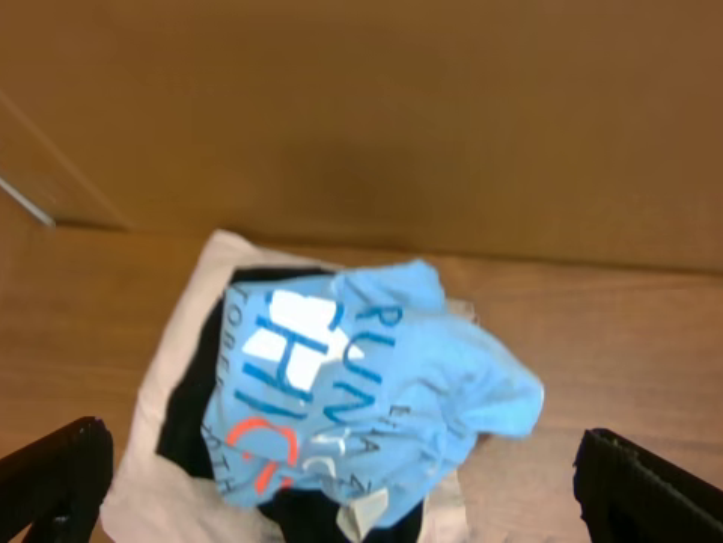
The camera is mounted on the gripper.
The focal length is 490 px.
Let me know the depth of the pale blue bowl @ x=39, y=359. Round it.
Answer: I don't see a pale blue bowl.
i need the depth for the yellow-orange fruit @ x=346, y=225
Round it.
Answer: I don't see any yellow-orange fruit in this image.
